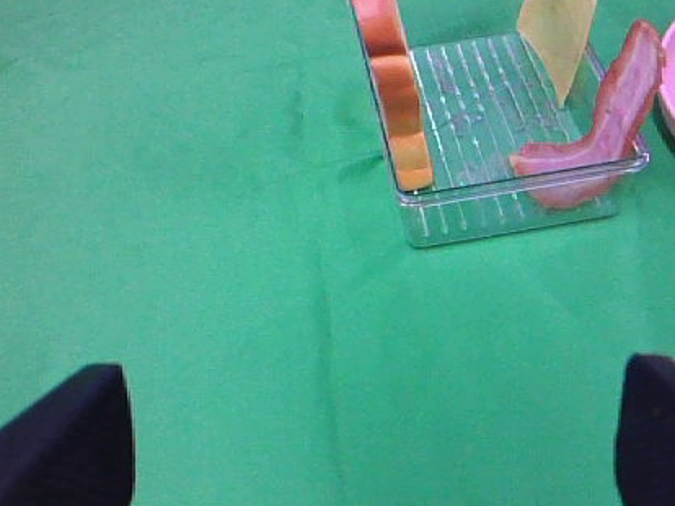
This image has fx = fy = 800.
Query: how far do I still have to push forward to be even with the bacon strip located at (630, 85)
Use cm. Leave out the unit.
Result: 31.7
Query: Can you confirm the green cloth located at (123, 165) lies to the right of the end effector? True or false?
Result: False
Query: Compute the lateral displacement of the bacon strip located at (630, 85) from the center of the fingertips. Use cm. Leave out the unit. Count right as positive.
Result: 14.1
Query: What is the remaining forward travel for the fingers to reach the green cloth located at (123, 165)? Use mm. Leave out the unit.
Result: 382
